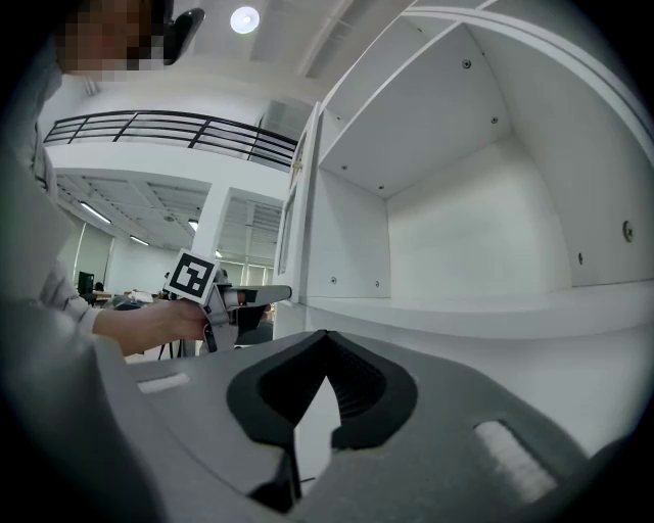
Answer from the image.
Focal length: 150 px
> The surface at <454, 165> and the surface at <231, 297>: which one is nearer to the camera? Format: JSON
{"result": "surface at <231, 297>"}
> what is distance of the surface at <332, 200> to the camera
In millimetres, please. Format: JSON
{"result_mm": 341}
> The surface at <362, 327> vs the surface at <254, 230>: is the first one nearer the camera? Format: JSON
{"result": true}
> Tell me the distance from the viewpoint to the surface at <333, 272>. In millimetres, please. Format: JSON
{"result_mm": 311}
